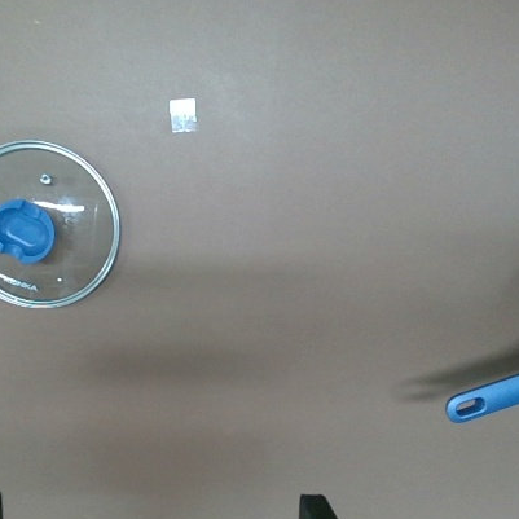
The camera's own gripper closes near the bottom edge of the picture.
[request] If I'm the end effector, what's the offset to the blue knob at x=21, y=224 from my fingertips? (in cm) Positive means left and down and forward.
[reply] (14.3, -11.8, 31.4)
